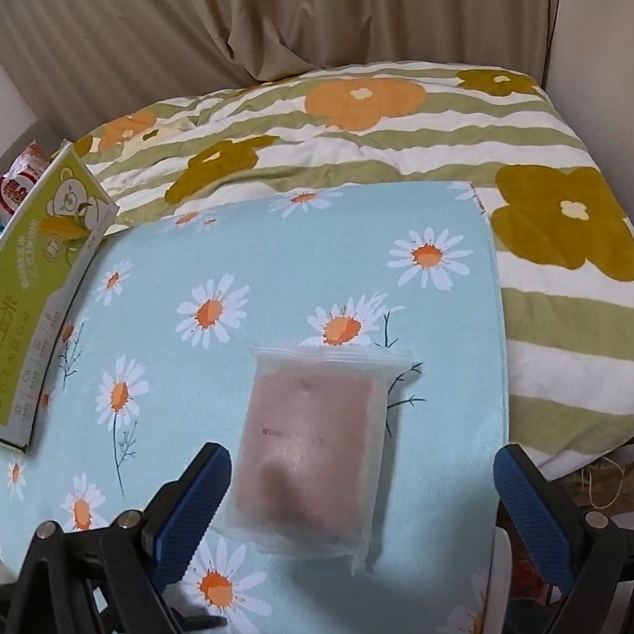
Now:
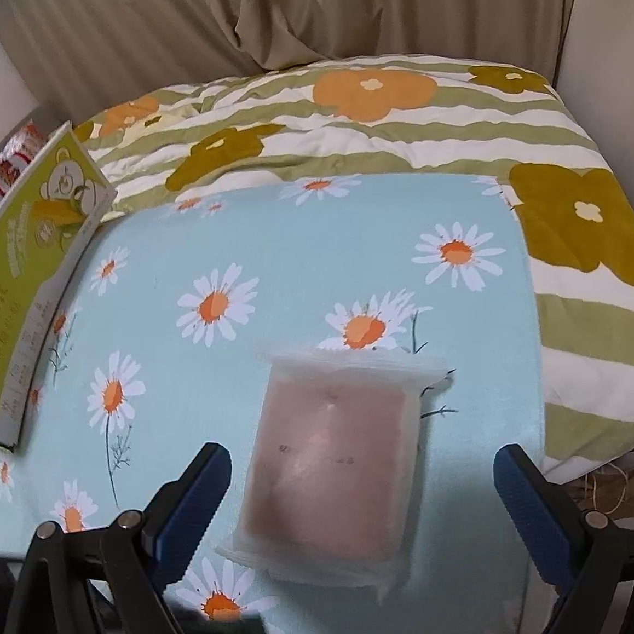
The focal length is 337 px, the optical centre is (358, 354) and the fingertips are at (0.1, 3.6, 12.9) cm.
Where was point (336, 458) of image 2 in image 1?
[310, 438]
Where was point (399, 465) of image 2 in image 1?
[367, 445]
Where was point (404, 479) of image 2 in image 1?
[373, 458]
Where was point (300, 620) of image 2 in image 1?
[286, 592]
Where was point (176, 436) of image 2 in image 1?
[177, 431]
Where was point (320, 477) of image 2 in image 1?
[297, 455]
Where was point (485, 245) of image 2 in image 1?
[455, 247]
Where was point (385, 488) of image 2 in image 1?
[354, 465]
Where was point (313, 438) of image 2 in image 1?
[291, 421]
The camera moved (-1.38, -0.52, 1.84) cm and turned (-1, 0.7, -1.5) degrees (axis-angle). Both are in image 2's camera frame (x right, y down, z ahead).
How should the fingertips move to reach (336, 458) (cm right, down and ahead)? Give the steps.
In image 1: (310, 438)
Lens distortion: small
With the camera's turn undone = (310, 438) rotated by (1, -0.7, 1.5) degrees = (304, 431)
Shift in x = 304 - 336 = -32 px
Pixels from centre = 304 - 358 = -54 px
Depth = (focal length * move right - pixels from centre * move ahead) / shift = (337 * (-1.38) - (-54) * 1.84) / (-32) = (-465.06 - (-99.36)) / (-32) = -365.7 / (-32) = 11.4 cm
Right of the camera = (x - centre x) * depth / focal length = (336 - 358) * 11.4 / 337 = -0.7 cm
Down from the camera = (y - centre y) * depth / focal length = (458 - 354) * 11.4 / 337 = 3.5 cm
Offset = (right, down, depth) - fingertips = (-0.7, 3.5, 11.4) - (0.1, 3.6, 12.9) = (-0.8, -0.1, -1.5) cm
Between the fingers? yes
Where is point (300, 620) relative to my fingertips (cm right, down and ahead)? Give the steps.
In image 1: (286, 592)
Lens distortion: too large to triangulate
Depth by eye ~ 11.5 cm
Right of the camera ~ -2.6 cm
Down from the camera ~ 12.0 cm
Offset = (right, down, depth) - fingertips = (-2.6, 12.0, 11.5) - (0.1, 3.6, 12.9) = (-2.7, 8.4, -1.4) cm
Between the fingers? no
